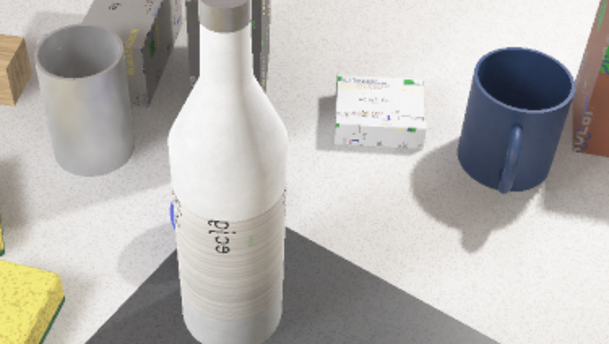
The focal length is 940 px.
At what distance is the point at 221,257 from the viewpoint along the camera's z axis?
0.62m

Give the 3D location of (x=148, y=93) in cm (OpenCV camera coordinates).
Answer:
(-14.6, -7.4, 87.1)

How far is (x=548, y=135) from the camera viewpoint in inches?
30.85

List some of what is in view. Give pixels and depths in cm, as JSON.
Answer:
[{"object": "mug", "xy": [512, 125], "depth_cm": 76.8}, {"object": "box", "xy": [380, 112], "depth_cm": 85.0}]

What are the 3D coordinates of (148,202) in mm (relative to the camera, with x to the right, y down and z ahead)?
(-134, 26, 803)

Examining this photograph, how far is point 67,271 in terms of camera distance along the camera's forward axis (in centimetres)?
75.0

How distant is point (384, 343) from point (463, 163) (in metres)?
0.20

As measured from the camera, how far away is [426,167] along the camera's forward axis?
0.84 m

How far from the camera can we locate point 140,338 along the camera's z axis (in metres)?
0.71

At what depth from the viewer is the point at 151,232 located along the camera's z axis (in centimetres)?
78.1

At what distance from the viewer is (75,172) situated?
0.82 meters

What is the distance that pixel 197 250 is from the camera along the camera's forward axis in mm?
626
